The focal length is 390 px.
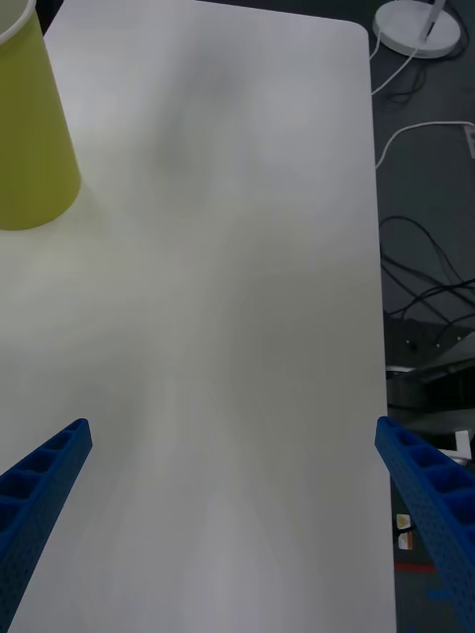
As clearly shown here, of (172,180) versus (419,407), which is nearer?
(172,180)

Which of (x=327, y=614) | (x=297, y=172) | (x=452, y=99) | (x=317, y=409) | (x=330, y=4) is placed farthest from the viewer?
(x=330, y=4)

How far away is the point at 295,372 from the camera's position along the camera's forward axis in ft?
1.523

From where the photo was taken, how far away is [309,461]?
16.60 inches

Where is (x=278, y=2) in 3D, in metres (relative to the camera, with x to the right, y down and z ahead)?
(0.244, -1.818, 2.212)

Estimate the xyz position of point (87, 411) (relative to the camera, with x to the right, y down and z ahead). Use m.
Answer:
(-0.164, 0.103, 0.428)

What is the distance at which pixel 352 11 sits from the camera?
7.293 feet

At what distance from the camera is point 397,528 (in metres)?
0.884

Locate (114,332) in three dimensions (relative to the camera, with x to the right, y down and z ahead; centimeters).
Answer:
(-14.7, 1.7, 47.0)

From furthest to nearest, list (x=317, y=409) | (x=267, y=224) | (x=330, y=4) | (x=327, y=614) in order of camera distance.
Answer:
(x=330, y=4) > (x=267, y=224) > (x=317, y=409) > (x=327, y=614)

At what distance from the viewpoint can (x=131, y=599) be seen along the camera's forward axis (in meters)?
0.357

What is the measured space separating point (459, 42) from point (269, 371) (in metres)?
2.626

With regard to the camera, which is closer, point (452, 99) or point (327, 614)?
point (327, 614)

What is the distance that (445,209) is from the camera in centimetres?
161.4

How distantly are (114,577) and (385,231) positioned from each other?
1494 mm

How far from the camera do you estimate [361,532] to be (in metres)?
0.395

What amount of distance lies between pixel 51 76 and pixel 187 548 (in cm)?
51.8

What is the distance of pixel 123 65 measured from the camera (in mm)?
691

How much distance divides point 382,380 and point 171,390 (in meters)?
0.251

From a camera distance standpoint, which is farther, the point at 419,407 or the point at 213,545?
the point at 419,407

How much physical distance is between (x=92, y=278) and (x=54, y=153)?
0.155 m

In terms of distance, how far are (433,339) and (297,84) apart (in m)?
0.764

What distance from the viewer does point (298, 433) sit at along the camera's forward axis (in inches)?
17.06
